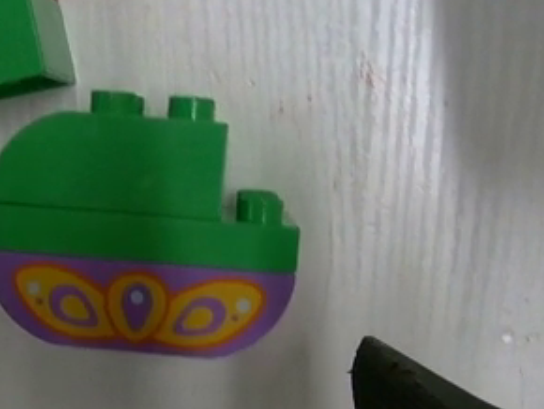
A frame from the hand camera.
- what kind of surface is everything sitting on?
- pale, streaked wood-grain-like surface
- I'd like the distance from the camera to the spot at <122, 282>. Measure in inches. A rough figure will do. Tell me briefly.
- Roughly 6 inches from the viewpoint.
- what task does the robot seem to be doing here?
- handling or stacking toy bricks
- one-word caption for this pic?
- Bricks
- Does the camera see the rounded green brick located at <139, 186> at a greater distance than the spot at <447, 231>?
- no
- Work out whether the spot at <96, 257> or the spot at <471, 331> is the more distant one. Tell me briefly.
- The spot at <471, 331> is farther.
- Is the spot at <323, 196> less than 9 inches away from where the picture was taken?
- yes
